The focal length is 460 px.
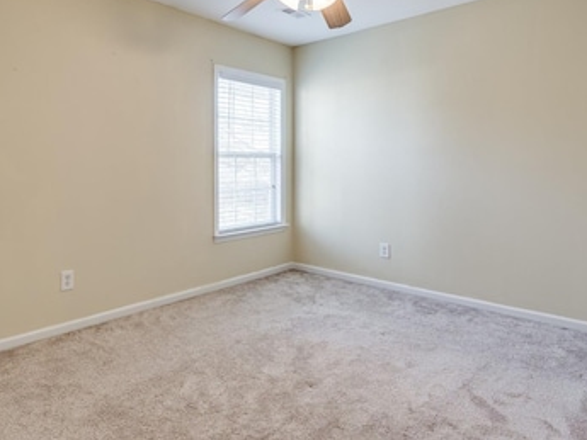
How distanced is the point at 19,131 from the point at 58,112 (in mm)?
287

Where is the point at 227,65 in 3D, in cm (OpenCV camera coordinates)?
(-61, -140, 399)

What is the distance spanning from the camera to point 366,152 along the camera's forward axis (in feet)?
14.2

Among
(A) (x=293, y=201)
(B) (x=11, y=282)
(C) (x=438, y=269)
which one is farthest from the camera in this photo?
(A) (x=293, y=201)

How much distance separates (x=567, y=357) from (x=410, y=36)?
2590mm

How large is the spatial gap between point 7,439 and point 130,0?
2.82 metres

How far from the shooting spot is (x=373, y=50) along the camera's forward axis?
13.7 ft

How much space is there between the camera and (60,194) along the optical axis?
9.60 ft

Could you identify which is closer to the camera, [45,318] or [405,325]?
[45,318]

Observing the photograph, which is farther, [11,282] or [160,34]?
[160,34]

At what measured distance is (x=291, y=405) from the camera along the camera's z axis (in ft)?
7.65

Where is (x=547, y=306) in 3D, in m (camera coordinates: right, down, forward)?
(1.75, 0.58, 3.59)

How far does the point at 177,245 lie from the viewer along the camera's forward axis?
12.4ft

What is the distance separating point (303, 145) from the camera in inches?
188

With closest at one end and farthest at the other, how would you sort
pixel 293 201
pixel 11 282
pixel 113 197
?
pixel 11 282 < pixel 113 197 < pixel 293 201

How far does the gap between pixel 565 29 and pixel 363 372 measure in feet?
8.71

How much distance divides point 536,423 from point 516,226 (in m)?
1.69

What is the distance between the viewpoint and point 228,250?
4.23 meters

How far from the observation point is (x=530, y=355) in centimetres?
303

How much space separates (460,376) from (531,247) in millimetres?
1353

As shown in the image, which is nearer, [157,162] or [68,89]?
[68,89]

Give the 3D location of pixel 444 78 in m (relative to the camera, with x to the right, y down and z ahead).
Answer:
(1.21, -1.17, 3.82)

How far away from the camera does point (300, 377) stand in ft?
8.57
